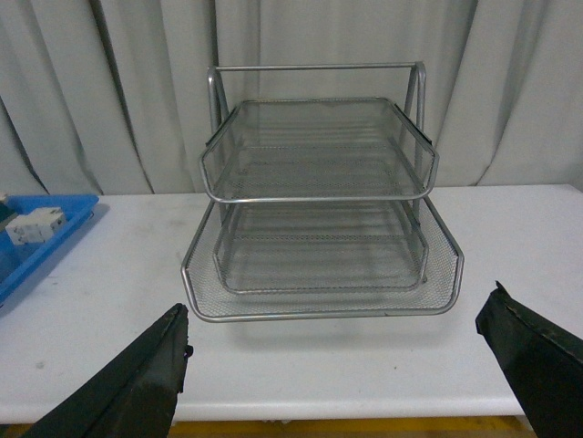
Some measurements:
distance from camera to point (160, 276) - 0.523 m.
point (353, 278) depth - 0.505 m.
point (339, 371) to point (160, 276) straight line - 0.289 m.
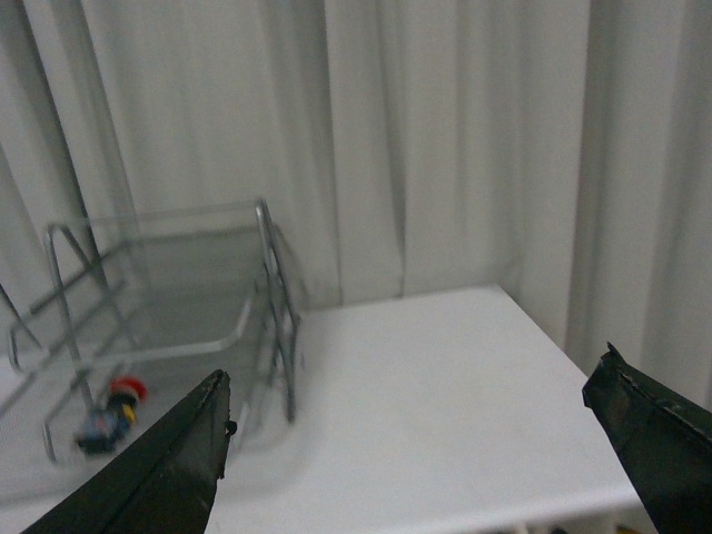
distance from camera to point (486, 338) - 0.676 m.
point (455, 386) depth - 0.585 m.
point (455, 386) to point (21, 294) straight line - 0.652 m.
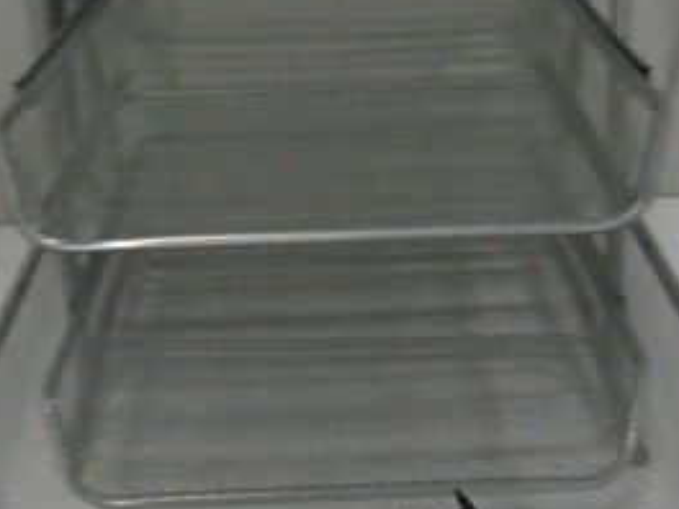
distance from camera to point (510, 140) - 0.639 m.
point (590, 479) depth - 0.480 m.
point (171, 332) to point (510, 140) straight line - 0.238 m.
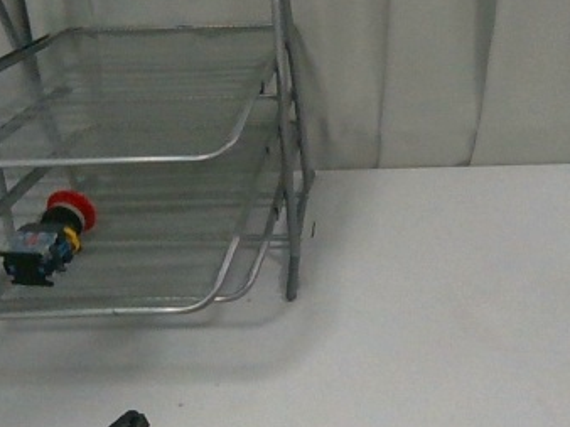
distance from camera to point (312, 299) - 0.576 m.
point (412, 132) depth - 0.770 m.
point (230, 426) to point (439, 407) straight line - 0.145 m.
